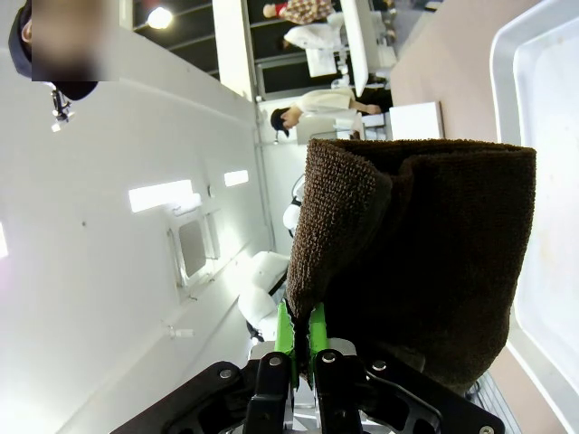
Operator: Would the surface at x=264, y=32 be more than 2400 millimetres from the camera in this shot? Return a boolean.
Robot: True
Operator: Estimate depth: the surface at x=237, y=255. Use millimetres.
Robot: 4312 millimetres
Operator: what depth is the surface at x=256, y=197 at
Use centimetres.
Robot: 526.6 centimetres
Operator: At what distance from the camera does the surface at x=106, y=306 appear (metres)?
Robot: 1.965 metres
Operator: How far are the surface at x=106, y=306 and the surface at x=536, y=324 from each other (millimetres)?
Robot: 2309 millimetres
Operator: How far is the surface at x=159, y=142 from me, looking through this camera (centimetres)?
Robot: 286.2 centimetres
